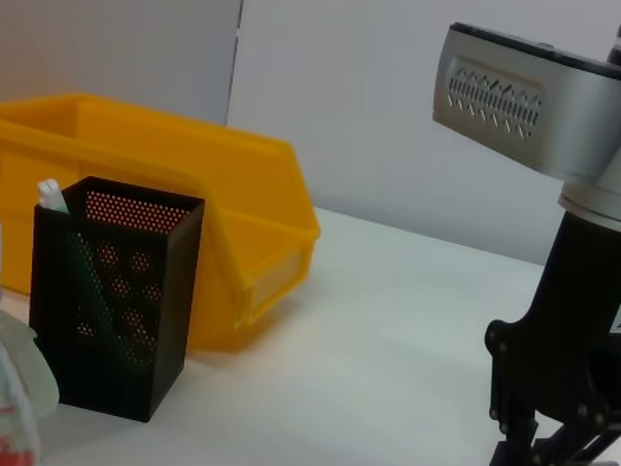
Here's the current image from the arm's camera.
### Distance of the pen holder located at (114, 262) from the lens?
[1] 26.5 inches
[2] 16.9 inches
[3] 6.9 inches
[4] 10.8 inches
2

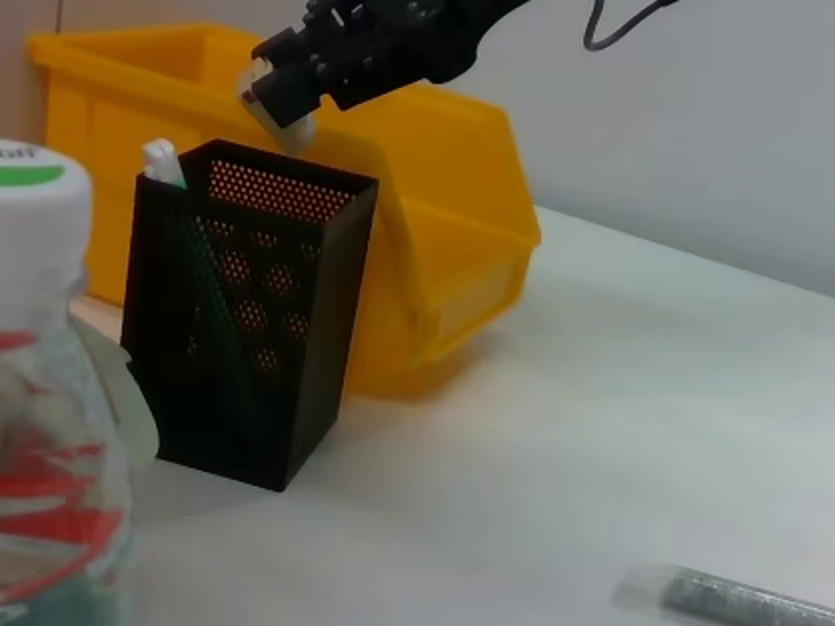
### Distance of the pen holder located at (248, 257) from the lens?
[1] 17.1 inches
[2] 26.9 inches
1

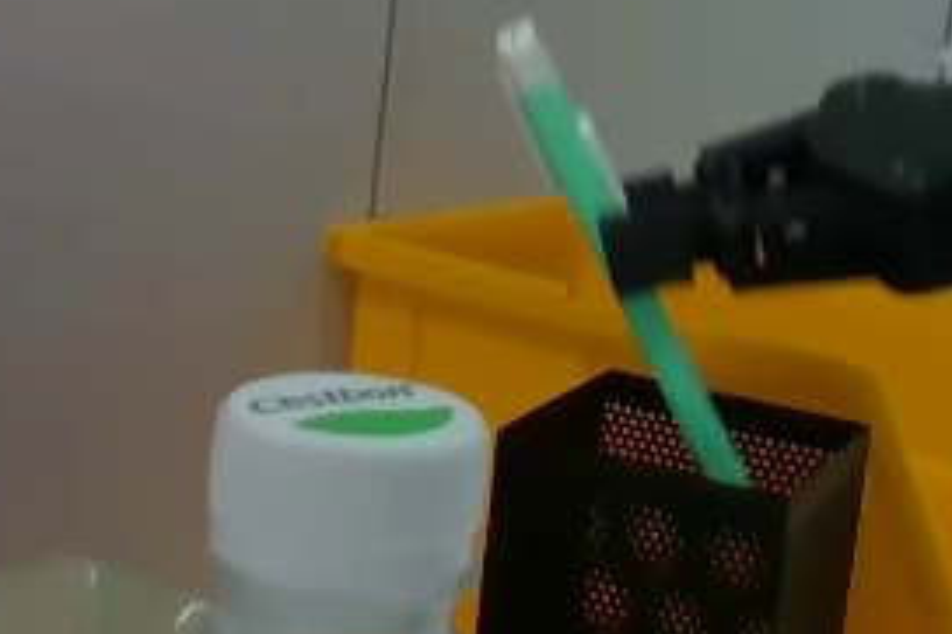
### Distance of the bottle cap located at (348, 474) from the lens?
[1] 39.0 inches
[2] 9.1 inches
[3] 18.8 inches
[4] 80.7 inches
2

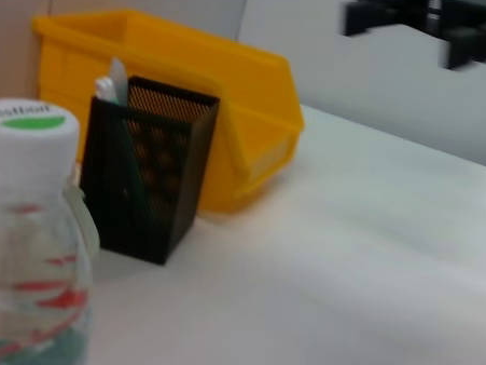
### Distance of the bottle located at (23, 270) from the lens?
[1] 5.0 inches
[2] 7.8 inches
2

